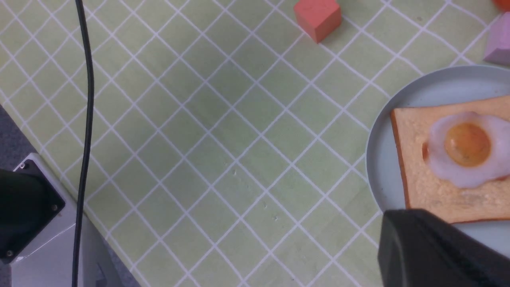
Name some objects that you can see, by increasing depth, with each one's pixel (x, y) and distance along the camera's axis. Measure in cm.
bread slice: [490, 201]; 31.8 cm
fried egg: [469, 149]; 32.4 cm
orange round object: [467, 144]; 32.5 cm
gray plate: [460, 84]; 35.9 cm

